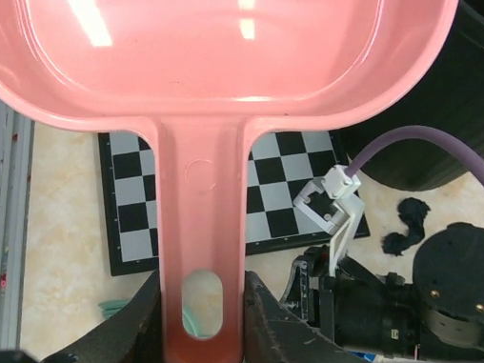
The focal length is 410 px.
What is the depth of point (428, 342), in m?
0.273
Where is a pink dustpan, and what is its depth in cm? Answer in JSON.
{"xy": [200, 73], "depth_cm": 13.4}
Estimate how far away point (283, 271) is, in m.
0.508
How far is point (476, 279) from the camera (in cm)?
23.7
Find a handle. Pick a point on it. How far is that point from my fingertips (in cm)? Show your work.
Where the fingertips would meet: at (205, 282), depth ≈ 14.9 cm
Handle: at (200, 150), depth ≈ 11.9 cm
Ahead = object depth − fingertip depth = 11.9 − 14.9 = -3.0 cm
Right of the fingertips ≈ -0.2 cm
Down from the fingertips ≈ -4.2 cm
Straight-line distance = √(ahead² + right² + down²) = √((-3.0)² + (-0.2)² + (-4.2)²) = 5.2 cm
